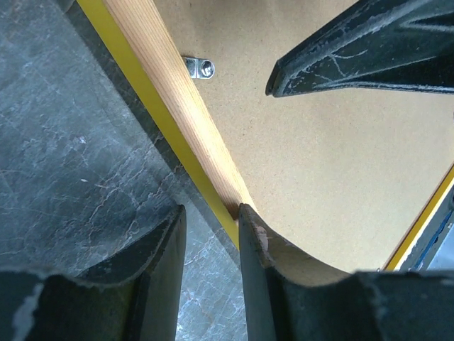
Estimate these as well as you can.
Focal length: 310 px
* **the metal clip at (201, 69) distance (gripper tips) (inches):** 2.6
